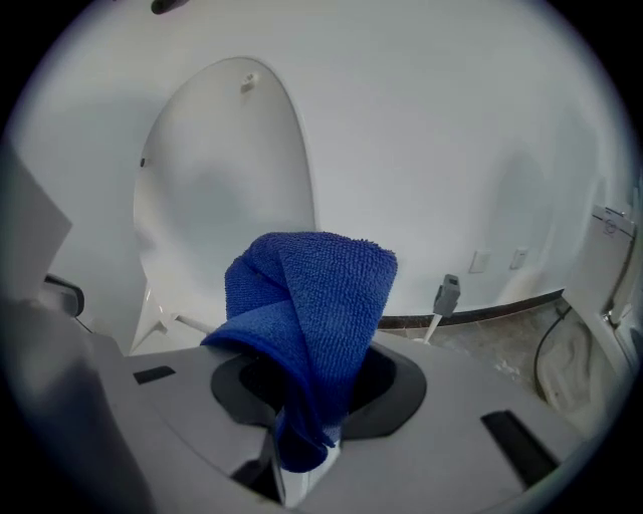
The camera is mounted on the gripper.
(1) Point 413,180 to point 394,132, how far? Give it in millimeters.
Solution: The distance is about 142mm.
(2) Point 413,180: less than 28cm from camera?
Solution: no
